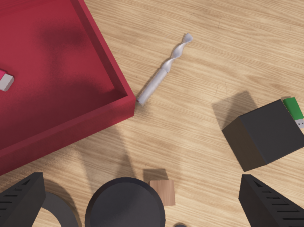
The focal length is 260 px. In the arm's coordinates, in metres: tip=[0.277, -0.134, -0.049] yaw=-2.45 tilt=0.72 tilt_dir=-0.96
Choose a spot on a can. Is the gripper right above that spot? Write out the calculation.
Can: pixel (125, 205)
Spot straight below the gripper: (137, 193)
Error right in the picture ≈ -0.008 m
Error up in the picture ≈ -0.008 m
Picture right, in the arm's axes = (cos(yaw), sin(yaw)) = (cos(-2.45), sin(-2.45)) = (-0.770, -0.638)
Picture up, in the arm's axes = (-sin(yaw), cos(yaw)) = (0.638, -0.770)
Move = error right * picture right + error up * picture up = -0.008 * (-0.770, -0.638) + (-0.008) * (0.638, -0.770) = (0.001, 0.011) m
Goal = tip + move = (0.277, -0.134) + (0.001, 0.011) = (0.278, -0.123) m
Distance to move = sqrt(0.001^2 + 0.011^2) = 0.011 m
Lined up (within 0.02 m)? 0.011 < 0.02, so yes
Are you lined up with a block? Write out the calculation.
Block: pixel (164, 191)
Spot straight below the gripper: (137, 193)
Error right in the picture ≈ 0.035 m
Error up in the picture ≈ 0.009 m
Picture right, in the arm's axes = (cos(yaw), sin(yaw)) = (cos(-2.45), sin(-2.45)) = (-0.770, -0.638)
Picture up, in the arm's axes = (-sin(yaw), cos(yaw)) = (0.638, -0.770)
Move = error right * picture right + error up * picture up = 0.035 * (-0.770, -0.638) + 0.009 * (0.638, -0.770) = (-0.021, -0.029) m
Goal = tip + move = (0.277, -0.134) + (-0.021, -0.029) = (0.256, -0.163) m
Distance to move = sqrt((-0.021)^2 + (-0.029)^2) = 0.036 m
Lined up (within 0.02 m)? 0.036 >= 0.02, so no
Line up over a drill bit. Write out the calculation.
Drill bit: pixel (162, 73)
Spot straight below the gripper: (137, 193)
Error right in the picture ≈ 0.036 m
Error up in the picture ≈ 0.161 m
Picture right, in the arm's axes = (cos(yaw), sin(yaw)) = (cos(-2.45), sin(-2.45)) = (-0.770, -0.638)
Picture up, in the arm's axes = (-sin(yaw), cos(yaw)) = (0.638, -0.770)
Move = error right * picture right + error up * picture up = 0.036 * (-0.770, -0.638) + 0.161 * (0.638, -0.770) = (0.075, -0.147) m
Goal = tip + move = (0.277, -0.134) + (0.075, -0.147) = (0.352, -0.281) m
Distance to move = sqrt(0.075^2 + (-0.147)^2) = 0.165 m
Already lined up (within 0.02 m)? 0.165 >= 0.02, so no
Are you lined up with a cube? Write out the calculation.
Cube: pixel (264, 136)
Spot straight below the gripper: (137, 193)
Error right in the picture ≈ 0.138 m
Error up in the picture ≈ 0.065 m
Picture right, in the arm's axes = (cos(yaw), sin(yaw)) = (cos(-2.45), sin(-2.45)) = (-0.770, -0.638)
Picture up, in the arm's axes = (-sin(yaw), cos(yaw)) = (0.638, -0.770)
Move = error right * picture right + error up * picture up = 0.138 * (-0.770, -0.638) + 0.065 * (0.638, -0.770) = (-0.065, -0.138) m
Goal = tip + move = (0.277, -0.134) + (-0.065, -0.138) = (0.212, -0.272) m
Distance to move = sqrt((-0.065)^2 + (-0.138)^2) = 0.153 m
Lined up (within 0.02 m)? 0.153 >= 0.02, so no
